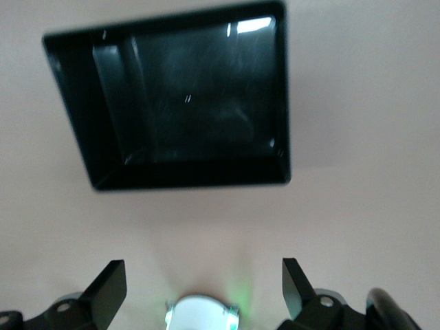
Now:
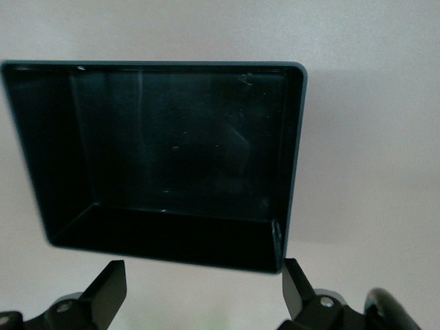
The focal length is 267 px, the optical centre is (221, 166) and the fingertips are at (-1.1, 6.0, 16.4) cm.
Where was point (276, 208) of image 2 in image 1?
[279, 138]
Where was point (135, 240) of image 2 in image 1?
[164, 178]
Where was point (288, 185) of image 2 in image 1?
[286, 105]
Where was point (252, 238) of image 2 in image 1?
[262, 165]
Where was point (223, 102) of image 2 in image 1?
[224, 51]
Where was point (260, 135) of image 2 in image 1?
[258, 75]
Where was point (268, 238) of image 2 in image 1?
[275, 162]
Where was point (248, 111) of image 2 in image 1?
[246, 56]
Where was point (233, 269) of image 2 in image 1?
[249, 185]
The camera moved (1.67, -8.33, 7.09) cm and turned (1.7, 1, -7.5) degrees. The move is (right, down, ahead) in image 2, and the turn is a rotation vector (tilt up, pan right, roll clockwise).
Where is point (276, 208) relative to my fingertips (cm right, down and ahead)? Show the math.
Match in image 1: (279, 138)
Lens distortion: small
Without the rotation = (279, 138) rotated by (-1.7, -1, 7.5) degrees = (277, 154)
Shift in y = 154 − 208 = -54 px
Pixels from centre = 154 − 166 = -12 px
Depth = (focal length × move down − pixels from centre × move ahead) / shift = (267 × (-8.33) − (-12) × 7.09) / (-54) = (-2224.11 − (-85.08)) / (-54) = -2139.03 / (-54) = 39.6 cm
Right of the camera = (x − centre x) × depth / focal length = (276 − 221) × 39.6 / 267 = 8.2 cm
Down from the camera = (y − centre y) × depth / focal length = (208 − 166) × 39.6 / 267 = 6.2 cm
From the fingertips = (right, down, depth) − fingertips = (8.2, 6.2, 39.6) − (-1.1, 6.0, 16.4) = (9.3, 0.2, 23.2) cm
Between the fingers? no
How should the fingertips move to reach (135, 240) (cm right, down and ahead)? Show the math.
Match in image 1: (164, 178)
Lens distortion: small
Without the rotation = (164, 178) rotated by (-1.7, -1, 7.5) degrees = (157, 178)
Shift in y = 178 − 240 = -62 px
Pixels from centre = 178 − 166 = 12 px
Depth = (focal length × move down − pixels from centre × move ahead) / shift = (267 × (-8.33) − 12 × 7.09) / (-62) = (-2224.11 − 85.08) / (-62) = -2309.19 / (-62) = 37.2 cm
Right of the camera ≈ -12.2 cm
Down from the camera ≈ 10.4 cm
From the fingertips = (right, down, depth) − fingertips = (-12.2, 10.4, 37.2) − (-1.1, 6.0, 16.4) = (-11.1, 4.4, 20.8) cm
Between the fingers? no
